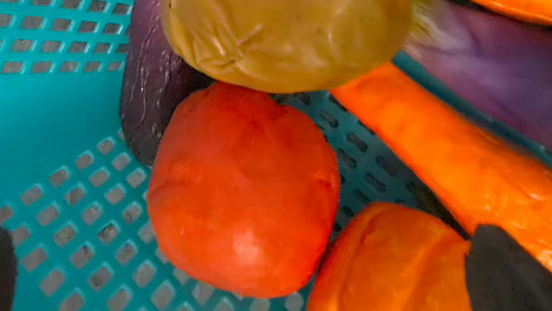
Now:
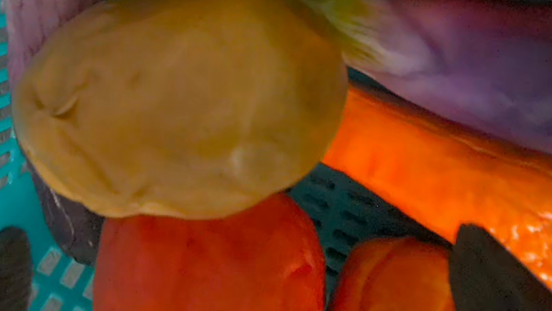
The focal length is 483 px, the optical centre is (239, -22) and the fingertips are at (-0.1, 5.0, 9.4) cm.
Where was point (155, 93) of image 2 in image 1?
out of view
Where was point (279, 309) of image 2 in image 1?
[305, 194]
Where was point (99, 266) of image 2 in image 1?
[172, 127]
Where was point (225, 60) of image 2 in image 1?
out of view
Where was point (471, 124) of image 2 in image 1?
[488, 109]
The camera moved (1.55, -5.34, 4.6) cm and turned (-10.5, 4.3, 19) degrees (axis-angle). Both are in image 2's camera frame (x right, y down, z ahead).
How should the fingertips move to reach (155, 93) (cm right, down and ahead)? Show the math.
Same point in image 1: out of view, so can't triangulate
Depth ~ 9.9 cm
Right of the camera = (x - centre x) * depth / focal length = (155 - 239) * 9.9 / 483 = -1.7 cm
Down from the camera = (y - centre y) * depth / focal length = (93 - (-22)) * 9.9 / 483 = 2.4 cm
From the fingertips = (right, down, depth) - fingertips = (-1.7, 2.4, 9.9) - (-0.1, 5.0, 9.4) = (-1.6, -2.6, 0.5) cm
Would closing now pinch that exact spot? no
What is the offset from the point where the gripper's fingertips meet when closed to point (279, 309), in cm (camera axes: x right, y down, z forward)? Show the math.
Same point in image 1: (305, 194)
Lens distortion: small
Corrected for the turn = (305, 194) rotated by (10.5, -4.3, -19) degrees = (314, 70)
Disparity in y = 70 - 309 = -239 px
Pixels from centre = 70 - (-22) = 92 px
Depth = (focal length * move down - pixels from centre * move ahead) / disparity = (483 * (-5.34) - 92 * 4.6) / (-239) = (-2579.22 - 423.2) / (-239) = -3002.42 / (-239) = 12.6 cm
Right of the camera ~ 1.0 cm
Down from the camera ~ 8.1 cm
From the fingertips = (right, down, depth) - fingertips = (1.0, 8.1, 12.6) - (-0.1, 5.0, 9.4) = (1.1, 3.1, 3.2) cm
Would closing now pinch that exact spot? no
